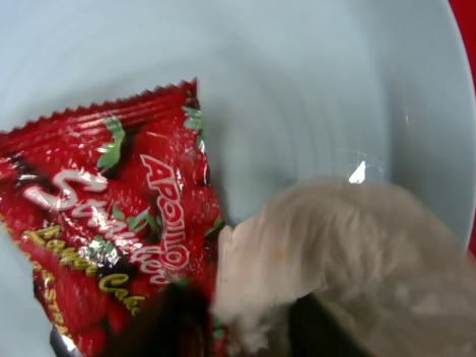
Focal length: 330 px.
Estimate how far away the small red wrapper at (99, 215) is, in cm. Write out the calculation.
True span ~ 5.1 cm
Opposite edges: (24, 254), (206, 161)
Span in the image = sqrt((206 - 24)**2 + (254 - 161)**2) = 204 px
Distance = focal length * true span / span in the image = 330 * 5.1 / 204 = 8.2 cm
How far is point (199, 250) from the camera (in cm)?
8.9
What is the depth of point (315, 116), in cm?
10.8
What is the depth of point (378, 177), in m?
0.114
